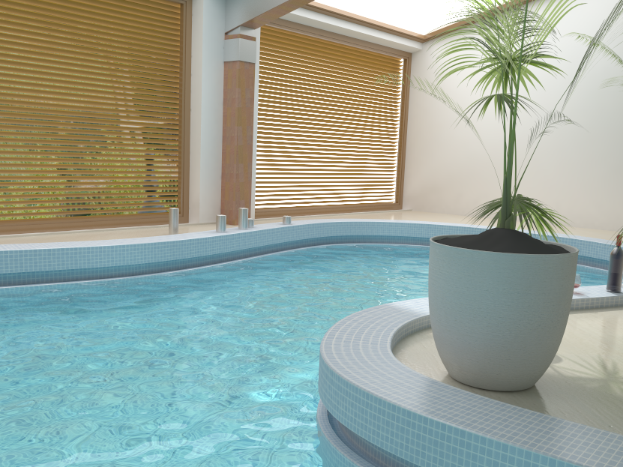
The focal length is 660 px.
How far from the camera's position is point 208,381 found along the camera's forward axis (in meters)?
3.66

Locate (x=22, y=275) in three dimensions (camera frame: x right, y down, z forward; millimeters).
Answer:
(-2589, 377, 5955)

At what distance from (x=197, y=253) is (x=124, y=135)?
2401 millimetres

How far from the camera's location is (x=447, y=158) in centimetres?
1249

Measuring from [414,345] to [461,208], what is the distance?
9.06 m

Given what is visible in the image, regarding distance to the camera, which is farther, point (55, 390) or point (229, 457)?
point (55, 390)

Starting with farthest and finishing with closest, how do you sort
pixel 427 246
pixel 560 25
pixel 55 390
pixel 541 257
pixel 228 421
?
pixel 560 25 → pixel 427 246 → pixel 55 390 → pixel 228 421 → pixel 541 257

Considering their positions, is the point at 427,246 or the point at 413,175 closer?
the point at 427,246

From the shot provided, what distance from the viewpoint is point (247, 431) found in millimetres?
3033

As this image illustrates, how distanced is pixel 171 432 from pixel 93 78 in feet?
20.2

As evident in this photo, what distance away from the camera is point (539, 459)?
2.17 m

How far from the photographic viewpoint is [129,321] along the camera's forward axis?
4.87 meters

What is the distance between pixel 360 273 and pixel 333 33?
5281 millimetres

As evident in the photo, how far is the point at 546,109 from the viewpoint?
36.8ft

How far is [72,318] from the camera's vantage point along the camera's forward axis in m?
4.87

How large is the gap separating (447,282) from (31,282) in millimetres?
4404

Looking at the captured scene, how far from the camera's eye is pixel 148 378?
3669mm

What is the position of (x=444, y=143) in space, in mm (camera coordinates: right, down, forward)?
(2500, -1682, 12501)

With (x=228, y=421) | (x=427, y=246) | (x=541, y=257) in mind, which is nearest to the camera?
(x=541, y=257)

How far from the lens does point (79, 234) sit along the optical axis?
7.50 metres

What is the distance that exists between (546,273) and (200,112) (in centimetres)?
679

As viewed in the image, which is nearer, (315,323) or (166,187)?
(315,323)

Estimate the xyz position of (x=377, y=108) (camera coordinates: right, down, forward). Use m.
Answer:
(1.25, -2.37, 12.67)
